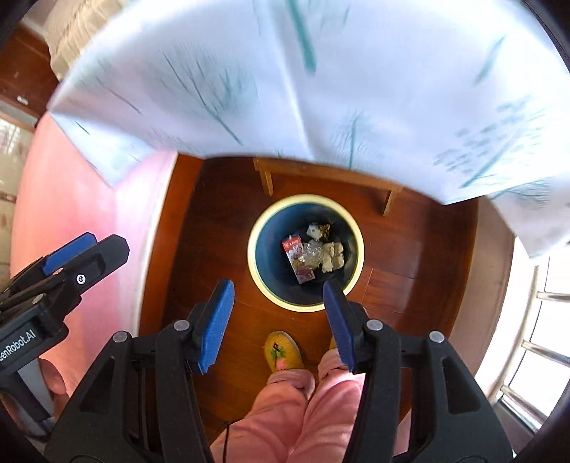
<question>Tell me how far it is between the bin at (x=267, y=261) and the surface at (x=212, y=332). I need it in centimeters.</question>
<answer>44.5cm</answer>
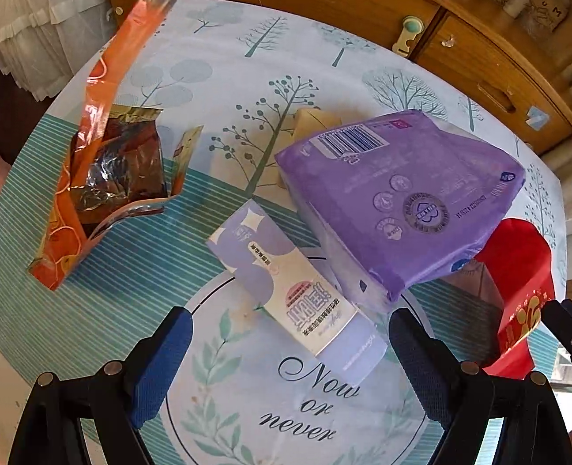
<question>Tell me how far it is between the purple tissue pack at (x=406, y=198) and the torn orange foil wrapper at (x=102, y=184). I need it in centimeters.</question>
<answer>15.3cm</answer>
